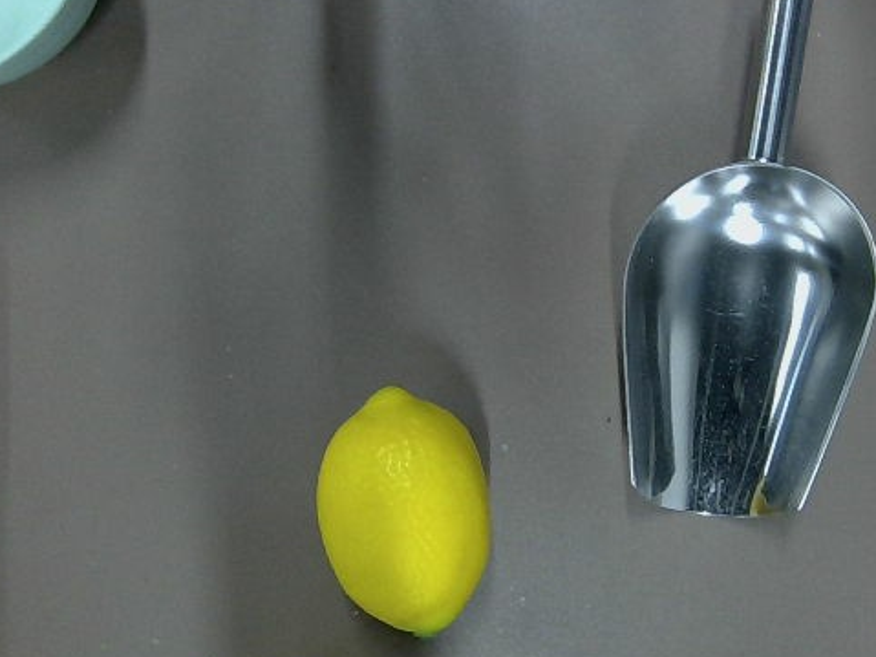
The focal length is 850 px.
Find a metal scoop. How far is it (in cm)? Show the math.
Pixel: (752, 280)
Edge pixels: (677, 190), (875, 256)
Size in pixels = sqrt((875 - 677)^2 + (256 - 190)^2) = 209 px
Actual size ≈ 7.9 cm
Depth = focal length * actual size / size in pixels = 850 * 7.9 / 209 = 32.1 cm
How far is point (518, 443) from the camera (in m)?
0.36
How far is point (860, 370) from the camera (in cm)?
36.0
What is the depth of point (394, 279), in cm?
36.3
